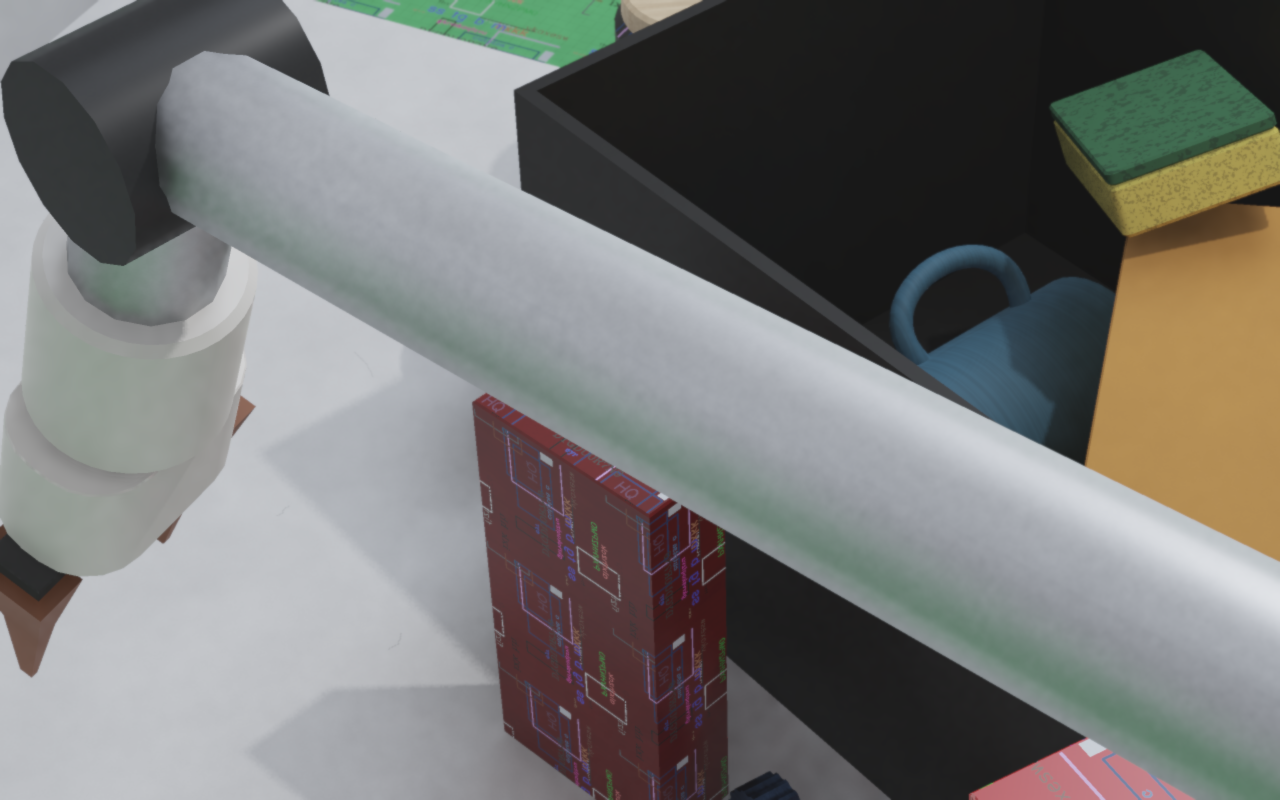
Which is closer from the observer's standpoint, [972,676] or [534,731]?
[972,676]

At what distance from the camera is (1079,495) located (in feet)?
1.635

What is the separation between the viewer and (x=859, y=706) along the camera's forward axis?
102.0 centimetres

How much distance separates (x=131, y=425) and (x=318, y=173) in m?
0.176

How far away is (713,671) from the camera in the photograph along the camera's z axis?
3.221ft

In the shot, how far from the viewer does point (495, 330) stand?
589mm

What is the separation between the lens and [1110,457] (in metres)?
0.946

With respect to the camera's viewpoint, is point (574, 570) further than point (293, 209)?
Yes

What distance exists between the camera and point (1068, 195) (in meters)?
1.255

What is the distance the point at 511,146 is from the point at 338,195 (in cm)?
74.3

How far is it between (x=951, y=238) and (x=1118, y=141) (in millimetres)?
226

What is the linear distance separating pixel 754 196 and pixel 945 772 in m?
0.284

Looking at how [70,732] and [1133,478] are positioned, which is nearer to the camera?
[1133,478]

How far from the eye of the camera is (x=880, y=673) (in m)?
0.995

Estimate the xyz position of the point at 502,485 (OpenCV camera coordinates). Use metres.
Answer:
(-0.050, 0.031, 0.961)

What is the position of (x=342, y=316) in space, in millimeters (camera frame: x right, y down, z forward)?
(-144, -40, 1268)

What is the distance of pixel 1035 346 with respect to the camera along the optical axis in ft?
3.607
